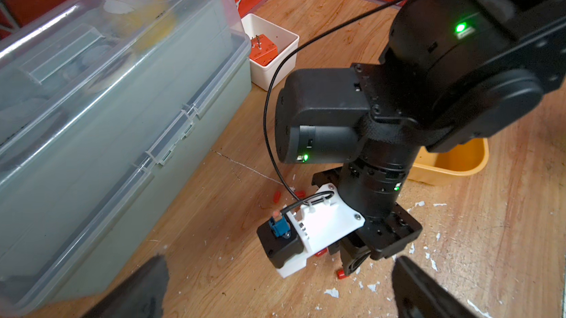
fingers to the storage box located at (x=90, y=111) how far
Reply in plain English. About 236mm straight-line.
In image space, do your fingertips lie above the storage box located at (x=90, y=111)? No.
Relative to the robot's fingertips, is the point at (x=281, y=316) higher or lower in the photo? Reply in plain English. In the photo, the point at (x=281, y=316) appears lower than the robot's fingertips.
